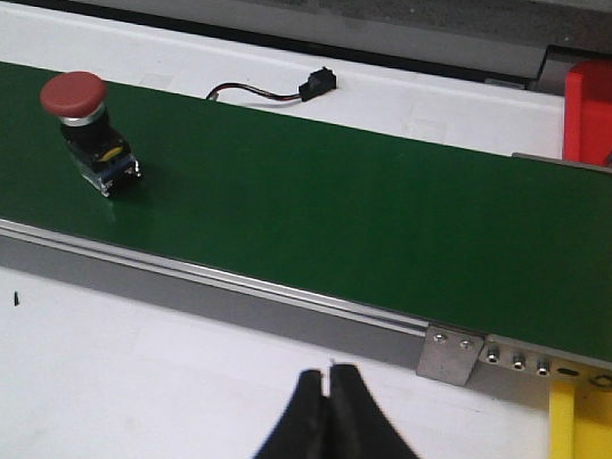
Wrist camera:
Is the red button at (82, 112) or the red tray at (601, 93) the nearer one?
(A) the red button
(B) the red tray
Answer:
A
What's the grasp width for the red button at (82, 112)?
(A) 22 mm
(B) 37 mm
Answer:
B
